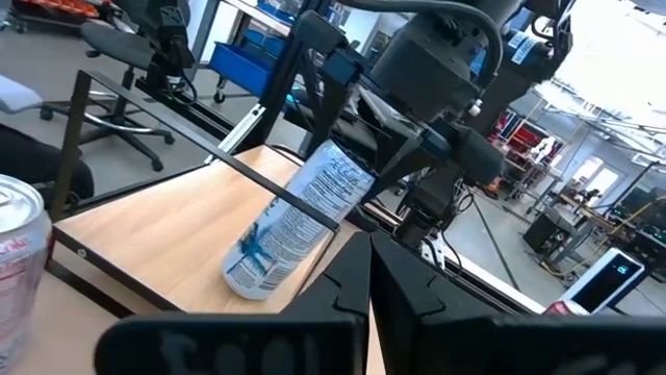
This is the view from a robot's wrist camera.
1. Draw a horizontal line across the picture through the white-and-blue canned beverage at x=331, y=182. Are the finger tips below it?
Yes.
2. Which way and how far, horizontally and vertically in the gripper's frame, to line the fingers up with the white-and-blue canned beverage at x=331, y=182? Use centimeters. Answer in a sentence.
Shift 1.5cm to the left and 2.6cm down.
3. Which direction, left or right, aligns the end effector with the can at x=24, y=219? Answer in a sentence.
I'm going with left.
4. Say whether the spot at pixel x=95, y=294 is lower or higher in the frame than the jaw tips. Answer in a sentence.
The spot at pixel x=95, y=294 is lower in the frame.
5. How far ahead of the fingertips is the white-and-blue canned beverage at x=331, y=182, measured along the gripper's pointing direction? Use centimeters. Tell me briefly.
Still 13.6cm.
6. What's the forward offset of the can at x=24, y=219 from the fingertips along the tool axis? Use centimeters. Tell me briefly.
7.8cm more.
